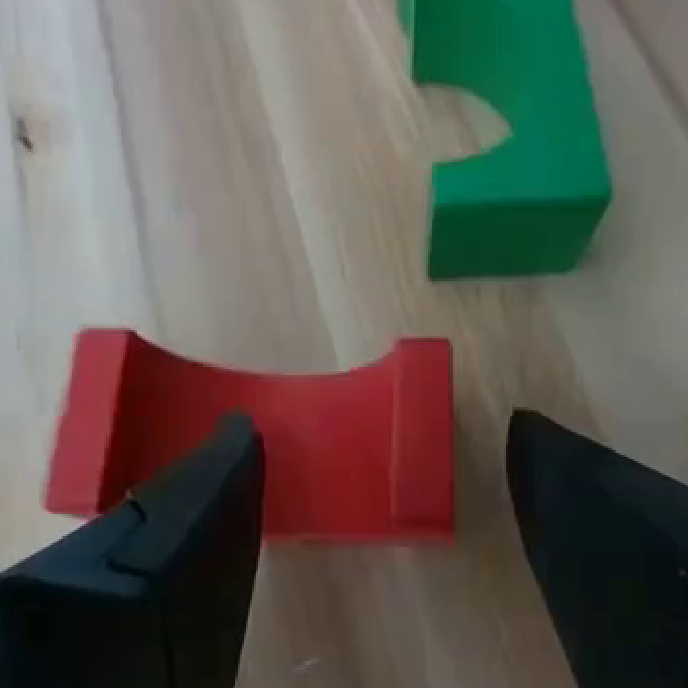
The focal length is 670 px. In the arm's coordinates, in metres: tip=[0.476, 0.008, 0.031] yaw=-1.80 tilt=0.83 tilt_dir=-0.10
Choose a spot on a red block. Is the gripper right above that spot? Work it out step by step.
Red block: at (328, 453)
Where the gripper would land: (385, 448)
Error right in the picture ≈ -0.009 m
Error up in the picture ≈ -0.001 m
Picture right, in the arm's axes = (cos(yaw), sin(yaw)) = (cos(-1.80), sin(-1.80)) = (-0.227, -0.974)
Picture up, in the arm's axes = (-sin(yaw), cos(yaw)) = (0.974, -0.227)
Move = error right * picture right + error up * picture up = -0.009 * (-0.227, -0.974) + (-0.001) * (0.974, -0.227) = (0.001, 0.009) m
Target = tip + move = (0.476, 0.008) + (0.001, 0.009) = (0.477, 0.017) m
Distance to move = sqrt(0.001^2 + 0.009^2) = 0.009 m
Lined up (within 0.02 m)? 0.009 < 0.02, so yes
